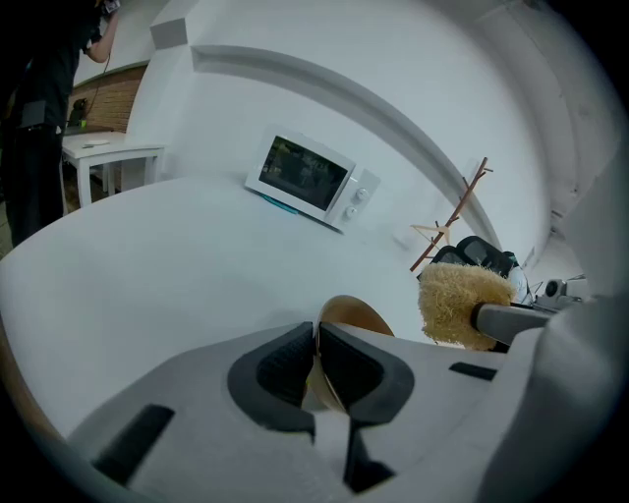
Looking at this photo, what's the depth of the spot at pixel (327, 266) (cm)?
33 cm
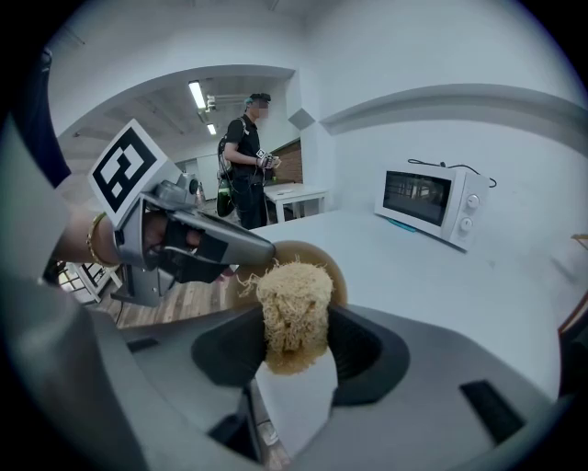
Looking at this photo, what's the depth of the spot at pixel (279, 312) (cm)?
9 cm
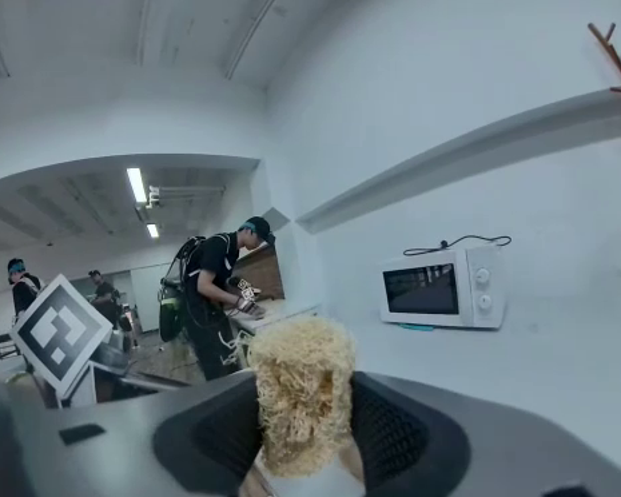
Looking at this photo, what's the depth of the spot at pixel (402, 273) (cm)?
68 cm
